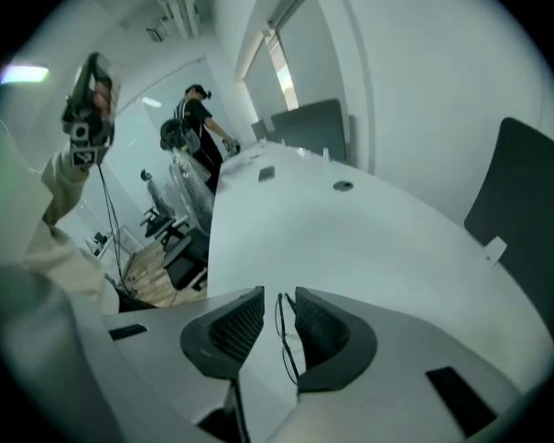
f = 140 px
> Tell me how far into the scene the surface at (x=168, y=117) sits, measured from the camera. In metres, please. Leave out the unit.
1.391
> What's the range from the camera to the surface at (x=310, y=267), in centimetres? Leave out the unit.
25.8
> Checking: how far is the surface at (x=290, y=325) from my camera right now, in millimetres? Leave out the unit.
194
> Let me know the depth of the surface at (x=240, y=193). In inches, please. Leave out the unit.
24.2
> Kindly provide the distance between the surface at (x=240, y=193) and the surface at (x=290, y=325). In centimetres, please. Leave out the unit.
55.0
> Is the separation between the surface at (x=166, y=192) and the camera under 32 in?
nope
